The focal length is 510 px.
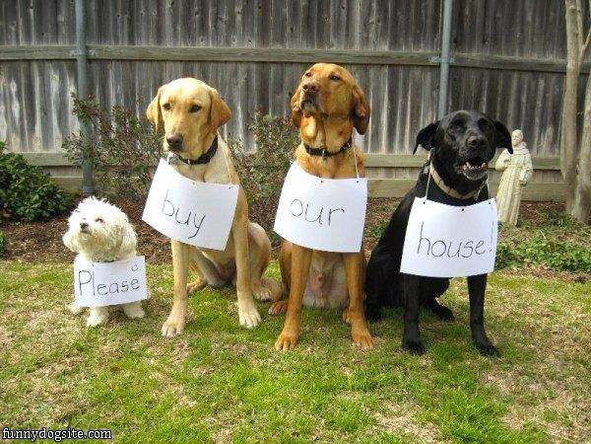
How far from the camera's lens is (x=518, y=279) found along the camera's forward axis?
16.3 feet

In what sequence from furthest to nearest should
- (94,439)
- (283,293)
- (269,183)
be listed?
(269,183) > (283,293) > (94,439)

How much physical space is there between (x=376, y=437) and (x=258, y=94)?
19.1 feet

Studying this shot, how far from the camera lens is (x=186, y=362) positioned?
3.14 m

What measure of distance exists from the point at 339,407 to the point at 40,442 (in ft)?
4.78

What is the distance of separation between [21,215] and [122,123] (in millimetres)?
1719

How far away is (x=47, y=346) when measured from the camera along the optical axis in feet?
10.8

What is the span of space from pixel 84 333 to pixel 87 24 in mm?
5322

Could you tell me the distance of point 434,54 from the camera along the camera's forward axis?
24.4ft

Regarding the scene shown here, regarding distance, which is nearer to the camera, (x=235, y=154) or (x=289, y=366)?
(x=289, y=366)

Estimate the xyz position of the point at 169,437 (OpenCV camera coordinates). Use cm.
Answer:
(-60, 103, 244)

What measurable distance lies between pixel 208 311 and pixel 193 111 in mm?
1559

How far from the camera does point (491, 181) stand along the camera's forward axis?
7.91 meters

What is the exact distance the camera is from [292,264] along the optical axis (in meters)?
3.47

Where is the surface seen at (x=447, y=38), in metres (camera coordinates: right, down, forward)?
(2.16, -2.59, 7.24)

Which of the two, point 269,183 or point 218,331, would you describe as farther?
point 269,183

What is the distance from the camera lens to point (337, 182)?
3.23 m

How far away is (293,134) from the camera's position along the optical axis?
5.87 metres

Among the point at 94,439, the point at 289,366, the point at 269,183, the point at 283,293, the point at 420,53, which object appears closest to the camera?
the point at 94,439

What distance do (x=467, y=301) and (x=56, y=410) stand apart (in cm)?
317

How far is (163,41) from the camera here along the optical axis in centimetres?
725

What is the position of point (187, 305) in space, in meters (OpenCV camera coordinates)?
(-0.84, 0.65, 3.99)

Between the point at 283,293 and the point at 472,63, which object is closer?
the point at 283,293
